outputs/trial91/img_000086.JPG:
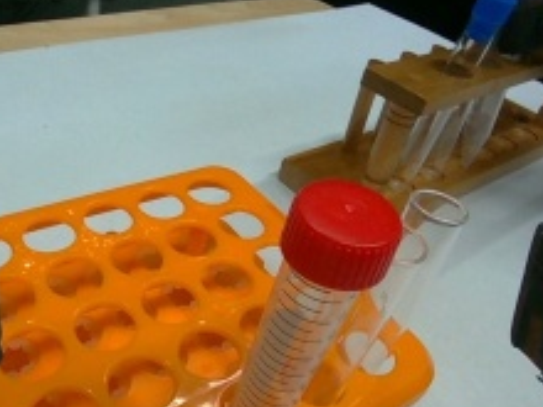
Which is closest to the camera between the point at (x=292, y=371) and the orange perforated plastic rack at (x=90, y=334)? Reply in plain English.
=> The point at (x=292, y=371) is nearer.
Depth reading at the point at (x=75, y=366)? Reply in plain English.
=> It's 14.0 cm away.
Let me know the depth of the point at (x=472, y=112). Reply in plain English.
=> About 32.8 cm.
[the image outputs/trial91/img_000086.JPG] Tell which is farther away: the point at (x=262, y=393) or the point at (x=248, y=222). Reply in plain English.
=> The farther one is the point at (x=248, y=222).
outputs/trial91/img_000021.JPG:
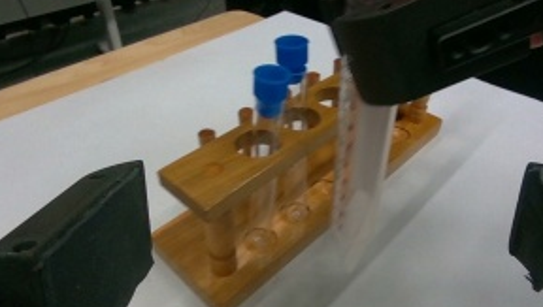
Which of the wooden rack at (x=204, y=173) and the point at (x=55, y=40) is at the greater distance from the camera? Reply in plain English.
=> The point at (x=55, y=40), I'd say.
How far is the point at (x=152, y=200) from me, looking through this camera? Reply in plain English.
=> 29.0 cm.
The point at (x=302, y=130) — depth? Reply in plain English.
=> The point at (x=302, y=130) sits about 20.7 cm away.
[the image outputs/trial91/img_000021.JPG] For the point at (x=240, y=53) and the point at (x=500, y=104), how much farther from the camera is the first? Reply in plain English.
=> Roughly 8.4 cm.
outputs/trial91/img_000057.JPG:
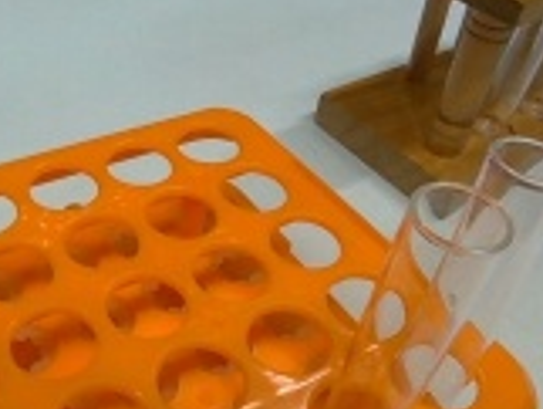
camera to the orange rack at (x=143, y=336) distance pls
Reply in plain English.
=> Roughly 15.5 cm.
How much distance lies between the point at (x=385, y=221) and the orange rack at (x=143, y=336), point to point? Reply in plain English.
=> Estimated: 13.8 cm.
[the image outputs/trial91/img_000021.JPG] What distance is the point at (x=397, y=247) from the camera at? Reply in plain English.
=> I'd estimate 25.5 cm.
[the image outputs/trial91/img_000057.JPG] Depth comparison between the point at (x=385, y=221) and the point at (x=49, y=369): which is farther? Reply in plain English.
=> The point at (x=385, y=221) is farther.
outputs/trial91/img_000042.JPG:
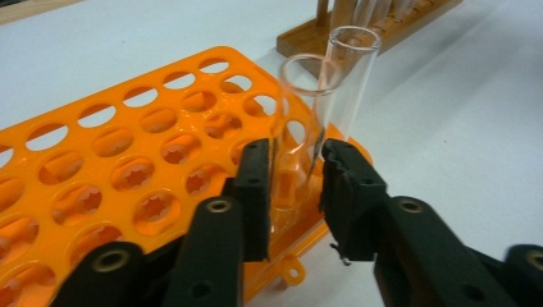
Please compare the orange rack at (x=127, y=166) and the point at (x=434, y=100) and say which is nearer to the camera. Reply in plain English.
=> The orange rack at (x=127, y=166) sits closer.
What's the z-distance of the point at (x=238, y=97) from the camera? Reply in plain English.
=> Around 14.6 cm.
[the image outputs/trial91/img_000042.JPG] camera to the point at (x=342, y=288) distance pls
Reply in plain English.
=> That's 13.5 cm.
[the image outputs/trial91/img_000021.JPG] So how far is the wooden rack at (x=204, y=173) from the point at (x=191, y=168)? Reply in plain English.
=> Around 0.7 cm.
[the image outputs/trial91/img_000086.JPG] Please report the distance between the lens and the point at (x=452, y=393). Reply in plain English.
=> I'd estimate 22.7 cm.
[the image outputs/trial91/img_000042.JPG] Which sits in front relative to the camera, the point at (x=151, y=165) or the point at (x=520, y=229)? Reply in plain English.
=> The point at (x=151, y=165), I think.
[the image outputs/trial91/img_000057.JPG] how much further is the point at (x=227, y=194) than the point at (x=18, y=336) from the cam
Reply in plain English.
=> Around 4.9 cm, I think.
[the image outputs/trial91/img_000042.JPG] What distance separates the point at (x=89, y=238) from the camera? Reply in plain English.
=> Roughly 10.0 cm from the viewpoint.
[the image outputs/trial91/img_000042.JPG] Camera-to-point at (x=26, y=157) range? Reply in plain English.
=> It's about 12.0 cm away.
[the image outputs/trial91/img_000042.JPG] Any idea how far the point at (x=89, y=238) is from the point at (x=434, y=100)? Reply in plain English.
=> The distance is about 24.2 cm.
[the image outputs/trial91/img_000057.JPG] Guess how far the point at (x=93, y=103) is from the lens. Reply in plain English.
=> Maybe 29.9 cm.
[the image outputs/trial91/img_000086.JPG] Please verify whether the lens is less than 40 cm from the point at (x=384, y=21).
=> nope
